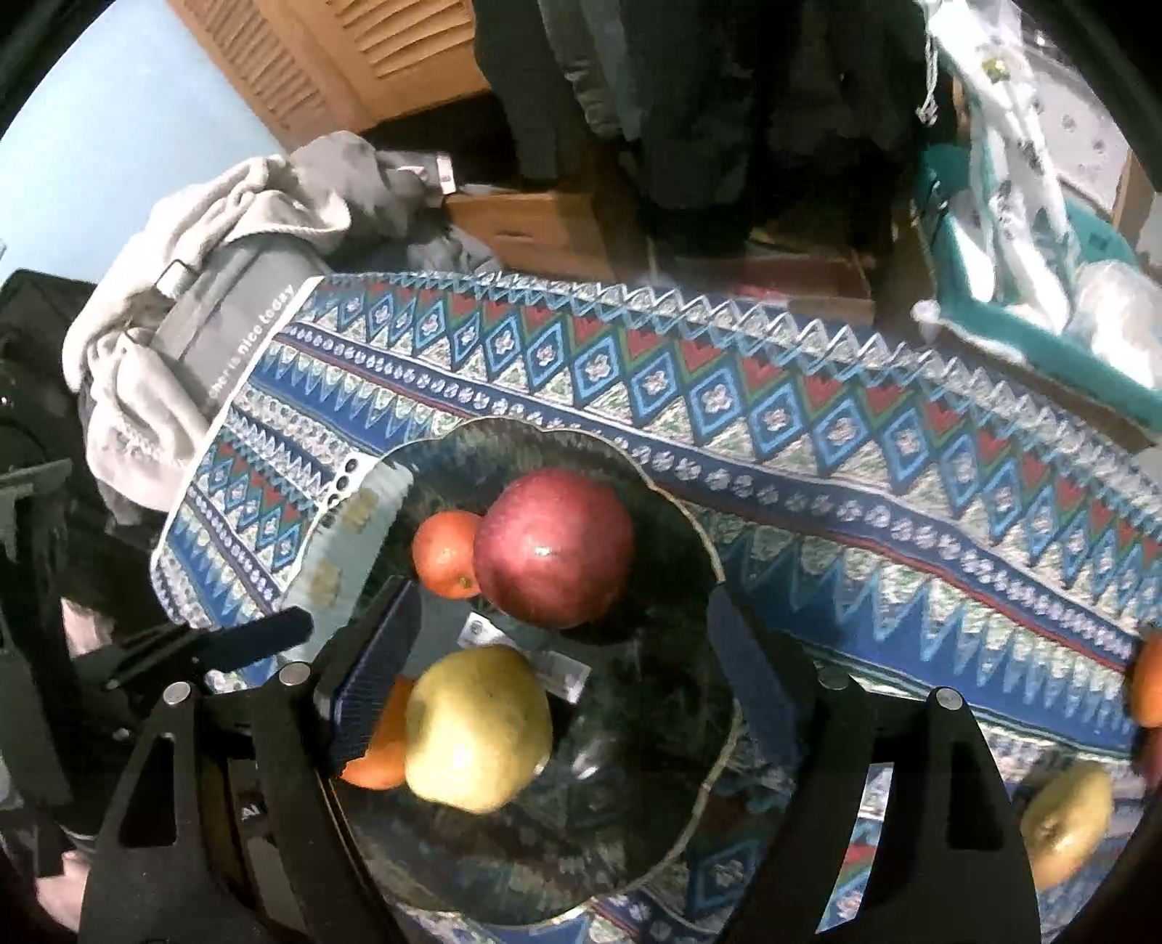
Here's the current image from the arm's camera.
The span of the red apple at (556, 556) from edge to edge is 2.5 inches.
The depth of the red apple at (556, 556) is 6.3 inches.
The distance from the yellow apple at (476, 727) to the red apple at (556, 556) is 2.9 inches.
